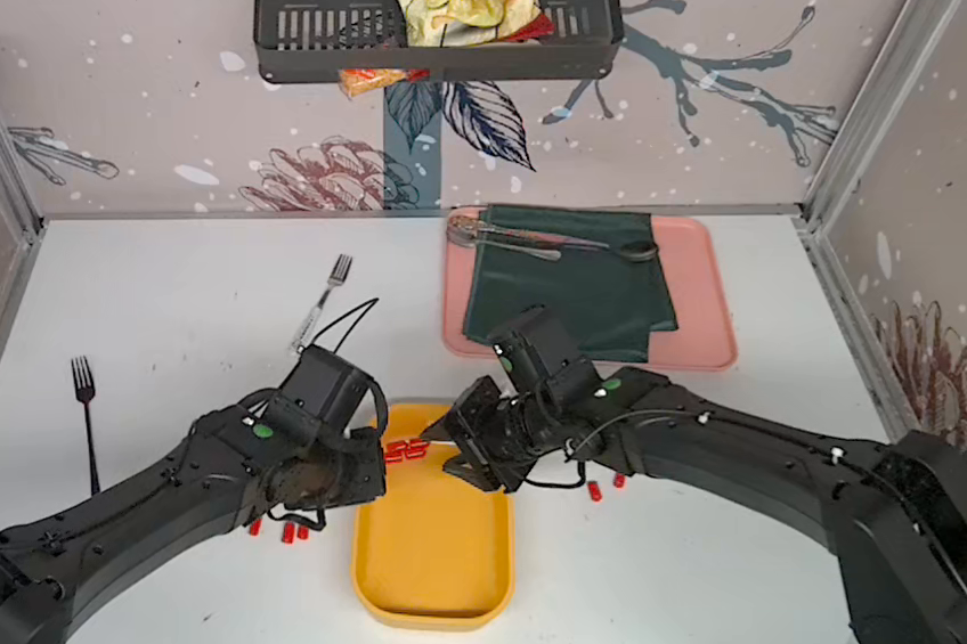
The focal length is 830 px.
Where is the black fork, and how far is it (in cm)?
(81, 368), 105.1 cm
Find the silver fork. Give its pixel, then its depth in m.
(340, 274), 1.158 m
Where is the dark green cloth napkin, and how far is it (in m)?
(534, 271), 1.168 m
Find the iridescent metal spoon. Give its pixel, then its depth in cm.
(470, 231), 120.5 cm
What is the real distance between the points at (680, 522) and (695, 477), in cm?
37.8
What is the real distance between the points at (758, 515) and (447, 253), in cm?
66.5
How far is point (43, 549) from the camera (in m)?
0.48
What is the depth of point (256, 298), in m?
1.13
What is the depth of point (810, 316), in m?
1.11
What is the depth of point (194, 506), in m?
0.55
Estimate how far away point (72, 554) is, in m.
0.48
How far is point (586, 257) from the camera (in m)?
1.18
